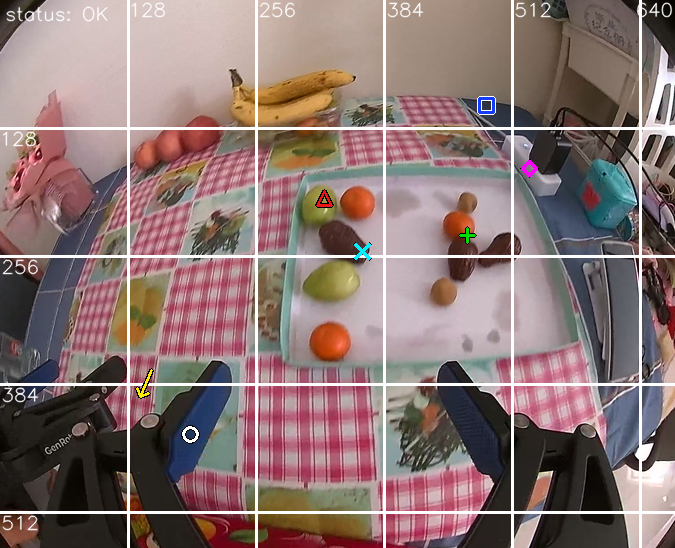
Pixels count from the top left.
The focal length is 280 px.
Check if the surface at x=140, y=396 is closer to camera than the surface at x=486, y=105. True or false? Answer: true
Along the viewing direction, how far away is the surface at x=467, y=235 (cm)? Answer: 26.4 cm
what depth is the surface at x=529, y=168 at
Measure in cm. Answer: 31.3 cm
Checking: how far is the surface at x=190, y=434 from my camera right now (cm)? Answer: 6.6 cm
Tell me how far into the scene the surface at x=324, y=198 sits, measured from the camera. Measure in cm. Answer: 29.5 cm
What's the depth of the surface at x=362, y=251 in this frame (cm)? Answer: 27.3 cm
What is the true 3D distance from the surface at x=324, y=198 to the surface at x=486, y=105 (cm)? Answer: 46.4 cm
